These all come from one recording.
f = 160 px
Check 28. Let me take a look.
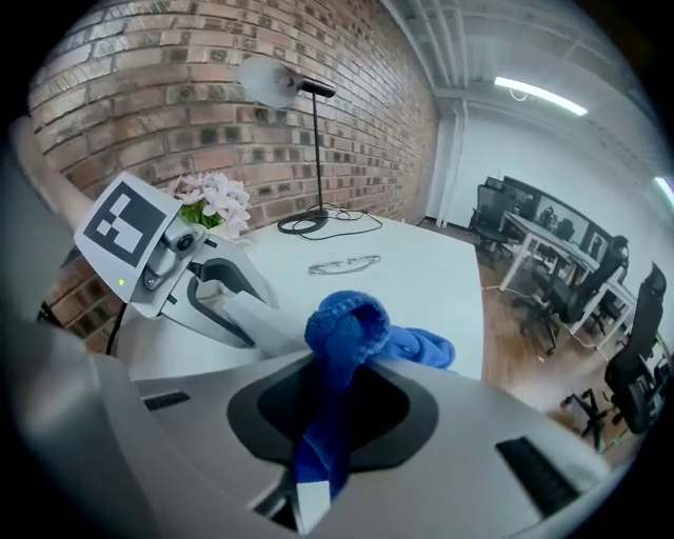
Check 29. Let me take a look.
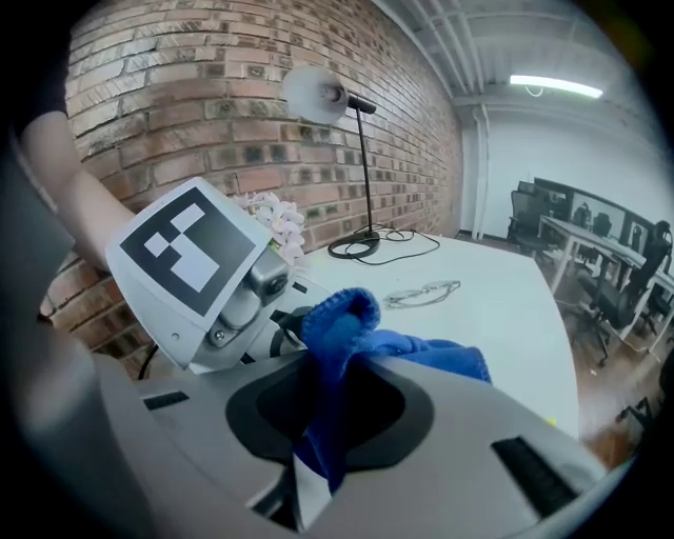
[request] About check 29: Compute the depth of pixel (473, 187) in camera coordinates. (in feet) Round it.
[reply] Approx. 7 ft.
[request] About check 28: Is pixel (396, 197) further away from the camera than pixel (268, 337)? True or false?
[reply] True.
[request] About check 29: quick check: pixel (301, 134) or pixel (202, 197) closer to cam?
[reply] Pixel (202, 197).
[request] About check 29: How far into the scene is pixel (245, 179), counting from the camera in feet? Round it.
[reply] Approx. 1 ft.
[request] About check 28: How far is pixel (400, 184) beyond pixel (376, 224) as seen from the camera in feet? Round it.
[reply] Approx. 3 ft.
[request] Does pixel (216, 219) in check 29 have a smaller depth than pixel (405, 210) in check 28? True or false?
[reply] True.
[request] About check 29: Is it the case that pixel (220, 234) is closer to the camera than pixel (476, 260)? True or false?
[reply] True.
